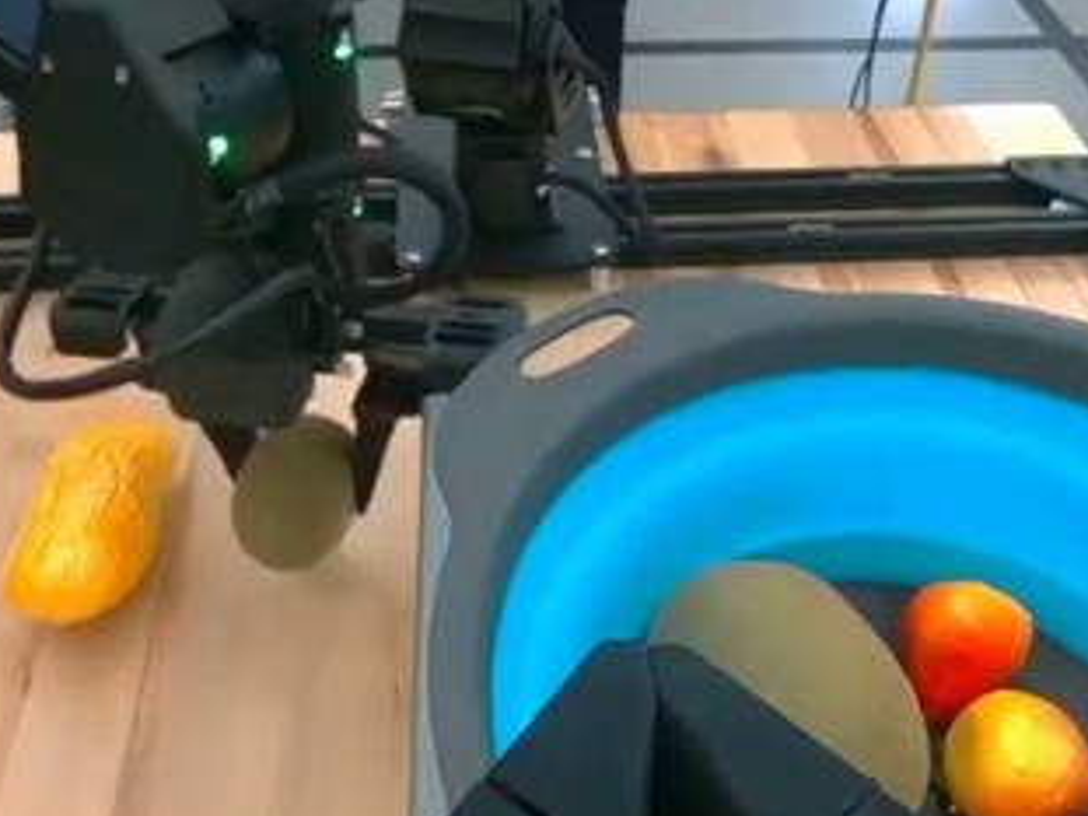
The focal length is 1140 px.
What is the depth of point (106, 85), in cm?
30.4
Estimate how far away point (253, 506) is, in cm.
46.7
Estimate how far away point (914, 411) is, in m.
0.274
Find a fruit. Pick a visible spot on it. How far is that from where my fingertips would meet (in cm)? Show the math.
Where the fingertips would meet: pixel (663, 681), depth ≈ 10.9 cm
Fruit: pixel (1026, 775), depth ≈ 25.4 cm
Forward = object depth - fingertip depth = 25.4 - 10.9 = 14.5 cm
Right of the fingertips ≈ 9.6 cm
Down from the fingertips ≈ 4.6 cm
Distance = √(forward² + right² + down²) = √(14.5² + 9.6² + 4.6²) = 18.0 cm
